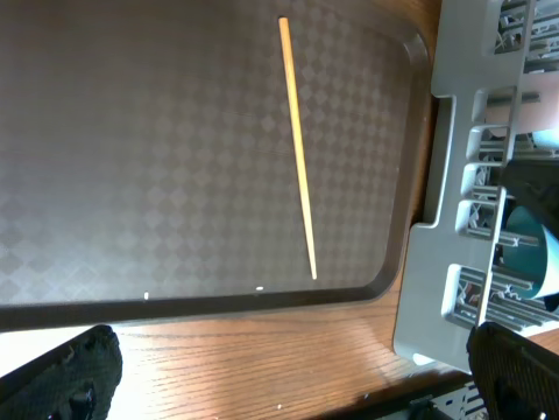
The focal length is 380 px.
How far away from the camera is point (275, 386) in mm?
378

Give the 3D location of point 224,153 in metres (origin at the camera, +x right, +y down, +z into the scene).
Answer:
(-0.046, -0.047, 0.316)

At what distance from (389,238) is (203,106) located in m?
0.253

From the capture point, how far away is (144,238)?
293 mm

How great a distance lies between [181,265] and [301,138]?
0.155m

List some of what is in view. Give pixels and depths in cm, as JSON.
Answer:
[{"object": "grey dishwasher rack", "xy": [441, 139], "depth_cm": 42.0}]

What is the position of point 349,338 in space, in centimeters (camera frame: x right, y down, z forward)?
(8.0, 14.5, 42.3)

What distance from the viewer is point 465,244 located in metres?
0.387

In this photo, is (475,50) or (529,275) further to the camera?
(529,275)

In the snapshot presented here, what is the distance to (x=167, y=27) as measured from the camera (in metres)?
0.280

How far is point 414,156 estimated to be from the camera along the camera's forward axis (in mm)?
427

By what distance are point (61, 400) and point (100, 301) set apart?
0.224m

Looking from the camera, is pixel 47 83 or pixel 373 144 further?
pixel 373 144

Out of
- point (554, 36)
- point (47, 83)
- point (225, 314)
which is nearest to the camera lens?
point (47, 83)

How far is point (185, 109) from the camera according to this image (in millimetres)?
295

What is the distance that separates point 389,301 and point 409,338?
47mm

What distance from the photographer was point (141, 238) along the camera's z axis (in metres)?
0.292

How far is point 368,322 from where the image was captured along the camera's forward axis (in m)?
0.434
